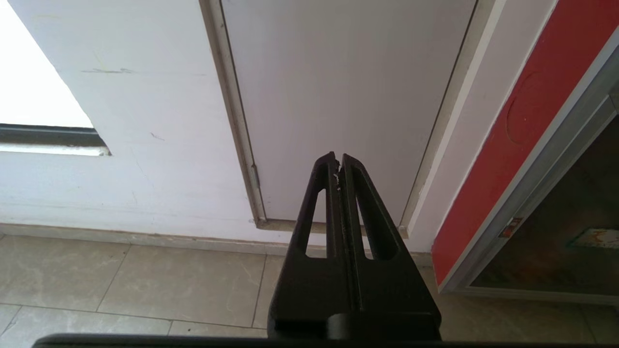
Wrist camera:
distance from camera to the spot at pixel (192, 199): 1.12m
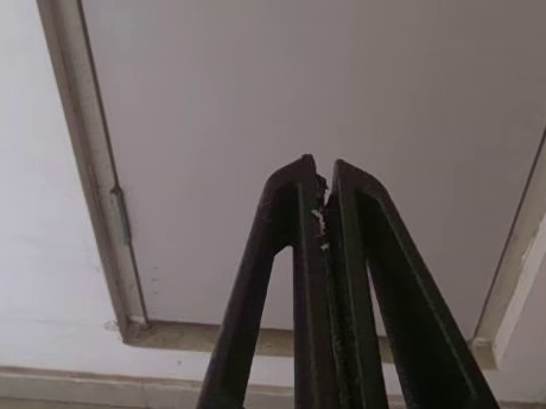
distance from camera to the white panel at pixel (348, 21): 0.80m
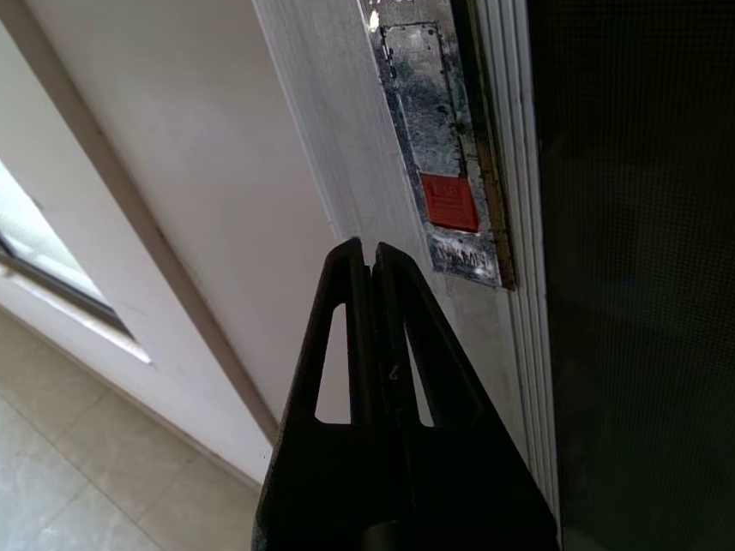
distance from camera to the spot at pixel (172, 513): 1.70m
